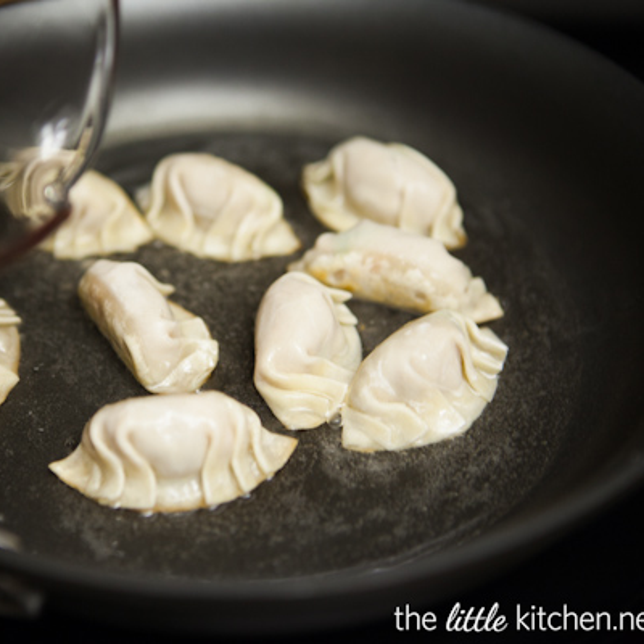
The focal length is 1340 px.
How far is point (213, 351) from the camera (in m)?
0.460
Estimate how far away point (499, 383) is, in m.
0.455
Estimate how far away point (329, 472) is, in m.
0.429
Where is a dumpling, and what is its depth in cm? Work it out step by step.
Location: (173, 453)
Edges: (50, 466), (295, 443)
Apparent size = √((295 - 50)² + (466 - 443)²) = 246 px
Actual size ≈ 7.8 cm
Distance from the camera = focal length × actual size / apparent size = 1340 × 7.8 / 246 = 42.5 cm
